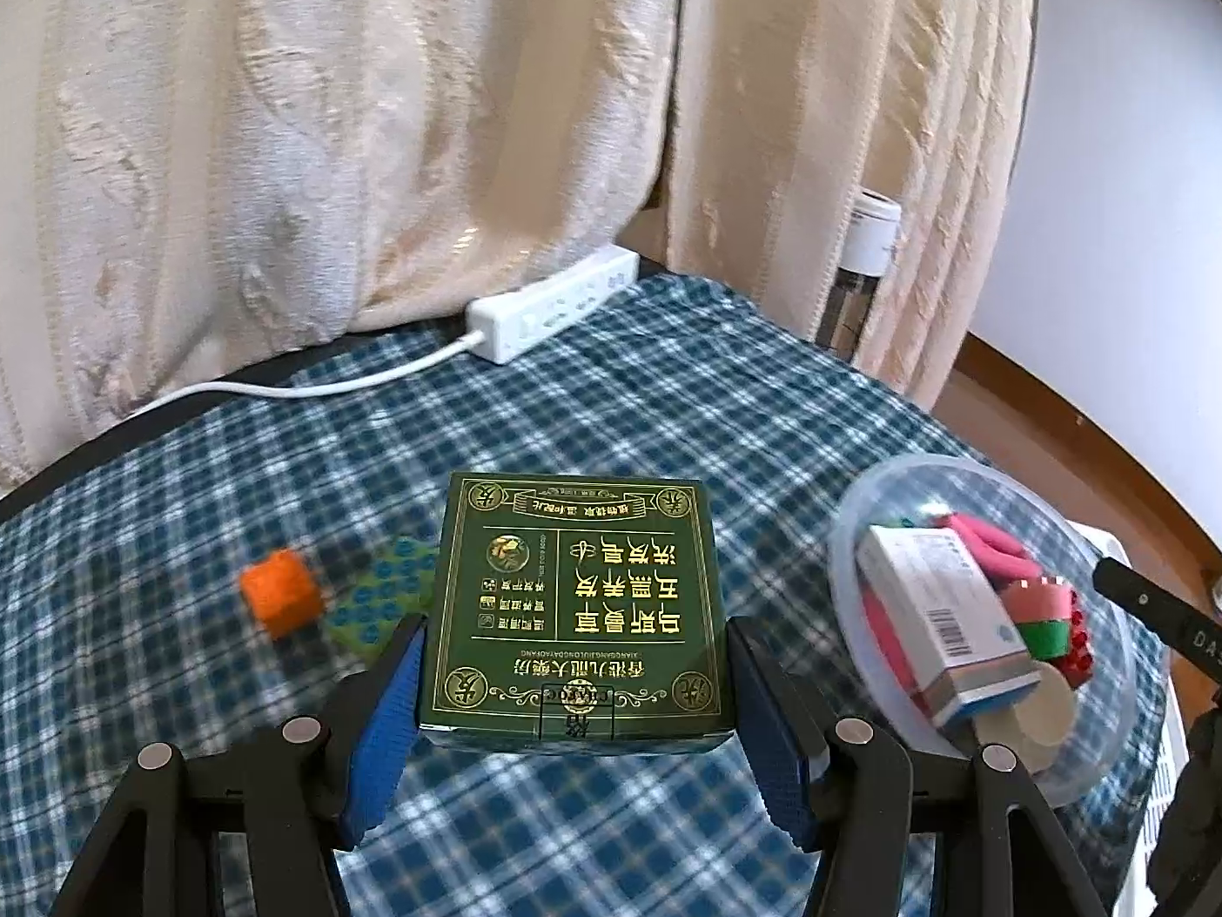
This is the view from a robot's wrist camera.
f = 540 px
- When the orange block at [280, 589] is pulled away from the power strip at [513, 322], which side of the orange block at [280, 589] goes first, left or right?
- Left
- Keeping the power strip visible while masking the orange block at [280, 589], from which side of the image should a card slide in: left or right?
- Left
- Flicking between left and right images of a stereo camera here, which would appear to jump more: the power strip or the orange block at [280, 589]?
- The orange block
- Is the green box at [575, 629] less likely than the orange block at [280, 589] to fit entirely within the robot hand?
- Yes
